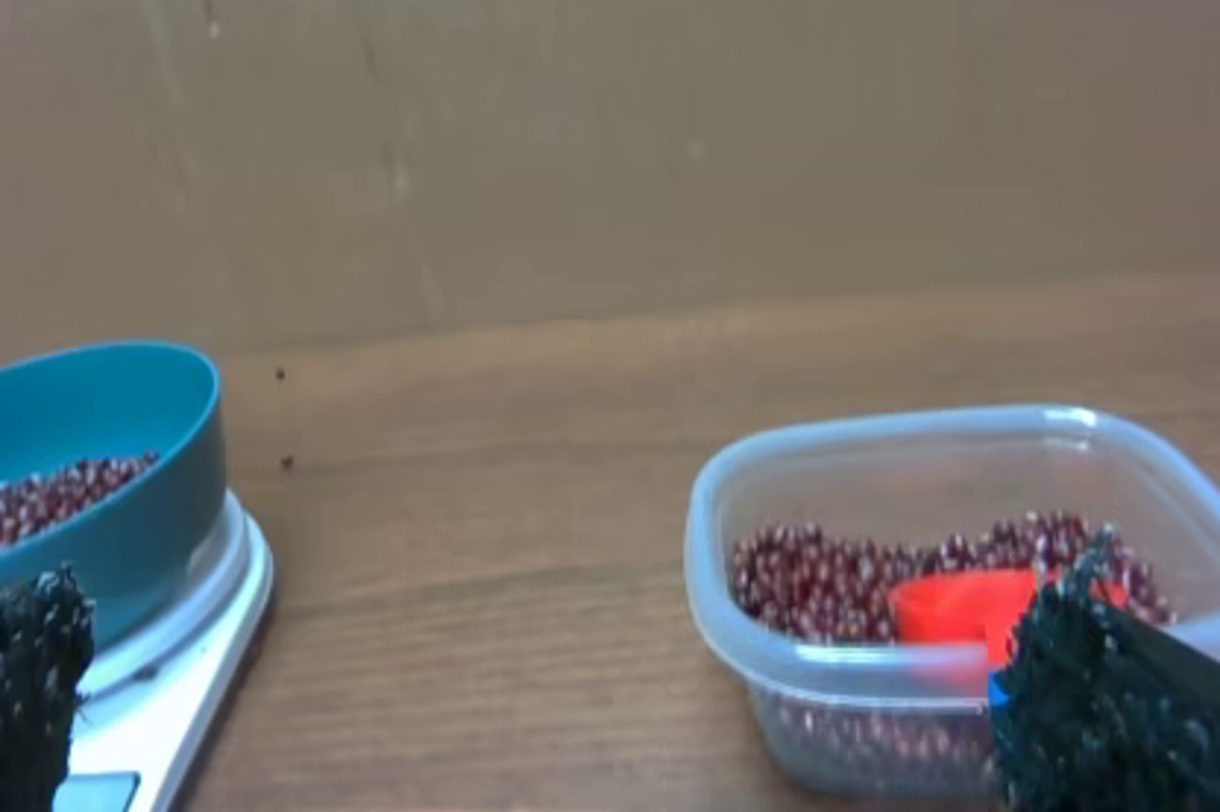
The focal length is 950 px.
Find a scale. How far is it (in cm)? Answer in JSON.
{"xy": [159, 681], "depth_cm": 34.5}
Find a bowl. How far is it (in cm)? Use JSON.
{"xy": [112, 400], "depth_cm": 43.9}
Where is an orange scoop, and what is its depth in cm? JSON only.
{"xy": [954, 608], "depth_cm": 28.3}
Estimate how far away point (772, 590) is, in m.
0.32
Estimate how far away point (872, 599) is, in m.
0.31
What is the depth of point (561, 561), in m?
0.41
